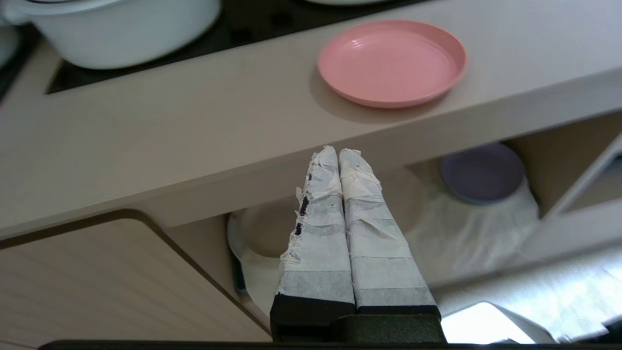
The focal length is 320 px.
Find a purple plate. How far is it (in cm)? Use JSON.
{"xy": [481, 171], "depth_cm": 80.6}
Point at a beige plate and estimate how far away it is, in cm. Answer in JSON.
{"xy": [265, 228], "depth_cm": 80.1}
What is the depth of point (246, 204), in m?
0.451
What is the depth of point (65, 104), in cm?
50.6
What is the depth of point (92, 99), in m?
0.505
